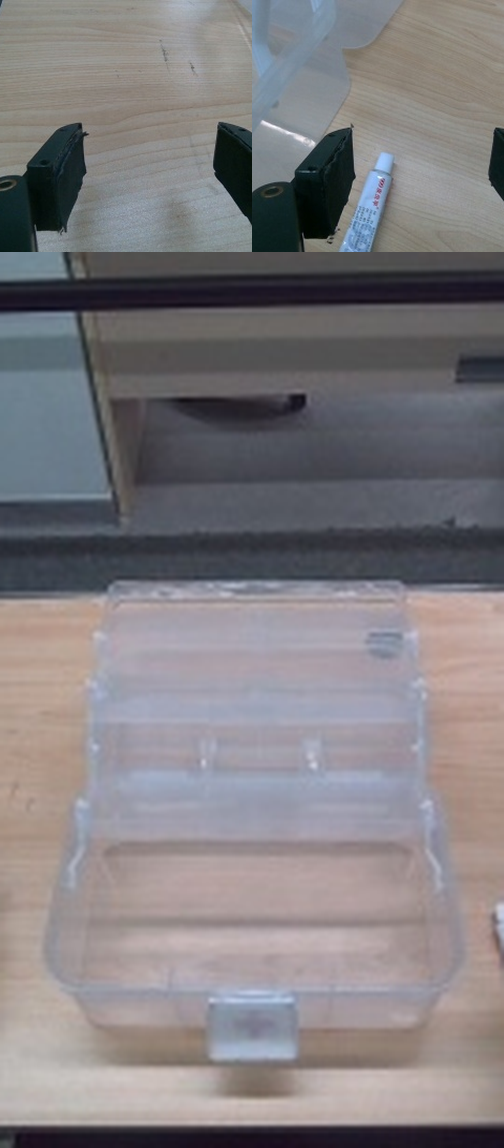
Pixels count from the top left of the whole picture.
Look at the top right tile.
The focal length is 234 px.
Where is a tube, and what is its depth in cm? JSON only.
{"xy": [369, 209], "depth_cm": 17.8}
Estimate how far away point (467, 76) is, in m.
0.248
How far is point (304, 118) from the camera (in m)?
0.225
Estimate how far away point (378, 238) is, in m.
0.184
